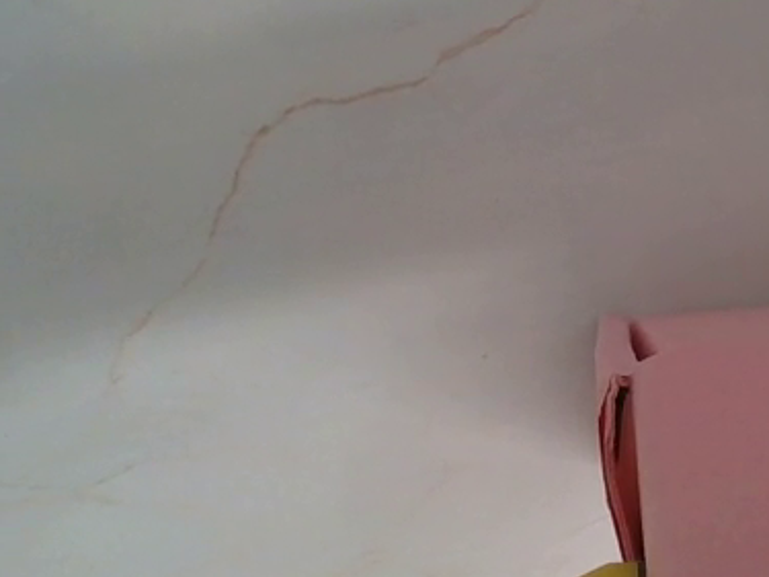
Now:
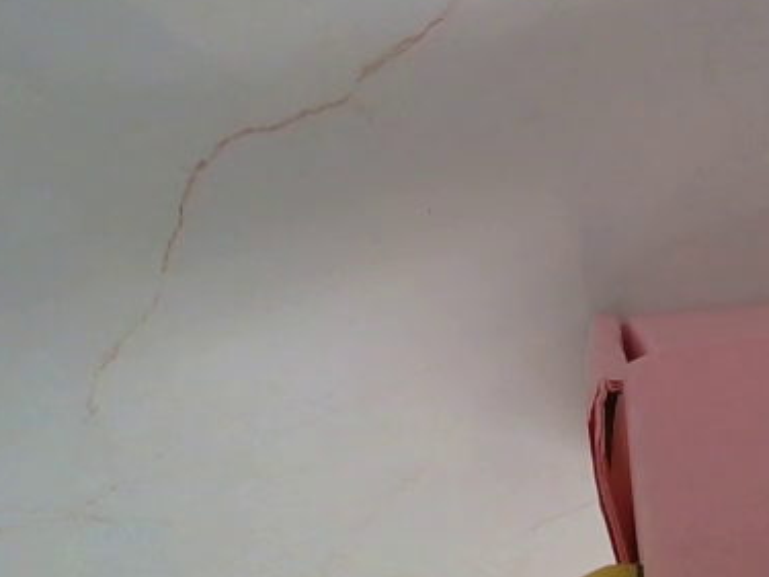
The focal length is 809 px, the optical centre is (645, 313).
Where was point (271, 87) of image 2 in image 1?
[345, 61]
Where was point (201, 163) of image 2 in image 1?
[263, 129]
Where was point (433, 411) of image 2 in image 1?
[485, 403]
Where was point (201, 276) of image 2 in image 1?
[252, 246]
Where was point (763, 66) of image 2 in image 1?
out of view
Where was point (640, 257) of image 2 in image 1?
[697, 264]
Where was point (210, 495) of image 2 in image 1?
[238, 480]
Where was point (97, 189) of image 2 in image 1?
[145, 146]
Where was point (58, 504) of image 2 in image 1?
[63, 482]
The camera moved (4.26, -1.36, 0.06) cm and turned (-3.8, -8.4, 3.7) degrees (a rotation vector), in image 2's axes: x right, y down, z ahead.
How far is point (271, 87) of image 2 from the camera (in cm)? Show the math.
Match in image 1: (345, 61)
Lens distortion: small
Corrected for the turn = (345, 61) rotated by (3.8, 8.4, -3.7) degrees = (452, 29)
Disparity in x = 452 - 271 = 181 px
Pixels from centre = 452 - 645 = -193 px
Depth = (focal length × move right - pixels from centre × move ahead) / disparity = (809 × 4.26 - (-193) × 0.06) / 181 = (3446.34 - (-11.58)) / 181 = 3457.92 / 181 = 19.1 cm
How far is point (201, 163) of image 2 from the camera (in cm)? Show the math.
Match in image 1: (263, 129)
Lens distortion: small
Corrected for the turn = (263, 129) rotated by (3.8, 8.4, -3.7) degrees = (383, 104)
Disparity in x = 383 - 201 = 182 px
Pixels from centre = 383 - 645 = -262 px
Depth = (focal length × move right - pixels from centre × move ahead) / disparity = (809 × 4.26 - (-262) × 0.06) / 182 = (3446.34 - (-15.72)) / 182 = 3462.06 / 182 = 19.0 cm
